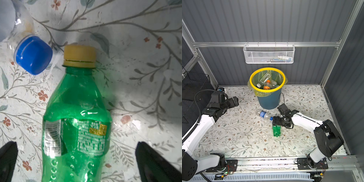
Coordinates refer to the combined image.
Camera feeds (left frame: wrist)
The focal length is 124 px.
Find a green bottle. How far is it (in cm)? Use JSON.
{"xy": [74, 123], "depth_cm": 11.8}
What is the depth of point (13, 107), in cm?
18.5
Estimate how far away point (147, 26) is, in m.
0.10
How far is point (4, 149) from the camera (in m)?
0.08
